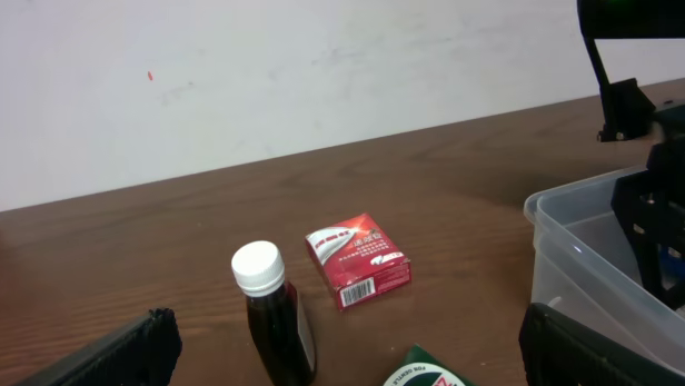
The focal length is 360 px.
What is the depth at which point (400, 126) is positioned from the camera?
2.024 ft

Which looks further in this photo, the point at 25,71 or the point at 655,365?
the point at 25,71

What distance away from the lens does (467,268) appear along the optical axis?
33.5cm

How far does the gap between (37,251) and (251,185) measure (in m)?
0.294

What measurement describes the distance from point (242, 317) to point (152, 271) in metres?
0.147

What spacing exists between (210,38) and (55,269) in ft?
1.193

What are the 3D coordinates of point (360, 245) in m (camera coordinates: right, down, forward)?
(0.017, 0.048, 0.333)

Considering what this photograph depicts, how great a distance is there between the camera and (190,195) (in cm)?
54.8

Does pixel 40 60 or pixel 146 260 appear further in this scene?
pixel 40 60

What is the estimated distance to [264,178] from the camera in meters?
0.556

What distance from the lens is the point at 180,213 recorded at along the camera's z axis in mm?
506

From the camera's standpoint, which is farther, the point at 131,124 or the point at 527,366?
the point at 131,124

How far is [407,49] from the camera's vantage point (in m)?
0.555

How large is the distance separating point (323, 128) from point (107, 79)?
0.328 meters

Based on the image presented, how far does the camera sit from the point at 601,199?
0.877 feet

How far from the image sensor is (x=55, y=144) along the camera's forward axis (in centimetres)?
56.0

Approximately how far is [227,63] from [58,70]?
238mm

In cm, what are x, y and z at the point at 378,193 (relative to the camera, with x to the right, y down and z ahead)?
(4.7, 0.0, 47.1)

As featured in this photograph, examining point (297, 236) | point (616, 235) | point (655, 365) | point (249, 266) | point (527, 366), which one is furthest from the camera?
point (297, 236)

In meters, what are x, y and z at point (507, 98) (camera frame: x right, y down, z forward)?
(0.281, -0.161, 0.615)

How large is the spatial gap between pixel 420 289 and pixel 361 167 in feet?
0.833

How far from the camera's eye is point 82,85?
1.721ft

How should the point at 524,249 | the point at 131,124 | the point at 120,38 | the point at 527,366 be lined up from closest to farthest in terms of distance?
the point at 527,366
the point at 524,249
the point at 120,38
the point at 131,124
